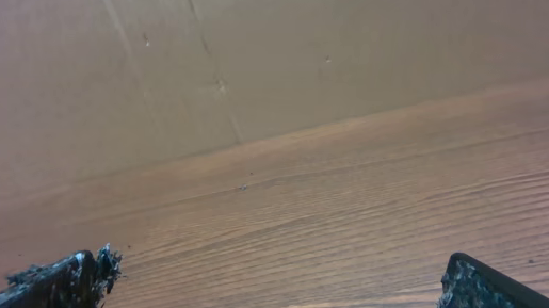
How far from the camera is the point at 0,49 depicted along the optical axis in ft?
2.025

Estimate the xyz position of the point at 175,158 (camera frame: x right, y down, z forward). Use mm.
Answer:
(-195, 8, 684)

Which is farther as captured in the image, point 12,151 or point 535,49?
point 12,151

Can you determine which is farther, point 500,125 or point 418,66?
point 418,66

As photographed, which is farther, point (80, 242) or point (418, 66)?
point (418, 66)

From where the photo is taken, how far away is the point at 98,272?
0.091 metres

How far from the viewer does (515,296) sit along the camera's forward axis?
6.9cm

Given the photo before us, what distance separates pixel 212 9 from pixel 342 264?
0.439m

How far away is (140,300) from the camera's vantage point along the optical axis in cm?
37.2

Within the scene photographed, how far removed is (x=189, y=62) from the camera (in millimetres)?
598

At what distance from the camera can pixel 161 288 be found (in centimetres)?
37.8

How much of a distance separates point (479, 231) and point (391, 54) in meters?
0.337

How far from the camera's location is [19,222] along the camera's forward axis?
2.105 ft

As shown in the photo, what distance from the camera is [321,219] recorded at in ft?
1.304

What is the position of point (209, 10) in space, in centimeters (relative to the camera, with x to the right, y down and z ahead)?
(-10.6, -23.4, 55.6)

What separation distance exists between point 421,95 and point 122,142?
564mm

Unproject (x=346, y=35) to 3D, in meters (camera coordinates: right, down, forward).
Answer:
(0.117, -0.192, 0.552)

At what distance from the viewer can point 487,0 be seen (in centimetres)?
50.9

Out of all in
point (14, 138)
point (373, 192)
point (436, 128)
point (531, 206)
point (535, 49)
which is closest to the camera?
point (531, 206)

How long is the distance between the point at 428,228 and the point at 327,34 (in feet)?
1.146

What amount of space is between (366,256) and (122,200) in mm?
434

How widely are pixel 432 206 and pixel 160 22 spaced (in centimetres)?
49.6

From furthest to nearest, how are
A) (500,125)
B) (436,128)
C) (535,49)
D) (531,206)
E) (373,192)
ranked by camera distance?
(535,49) > (436,128) > (500,125) > (373,192) > (531,206)
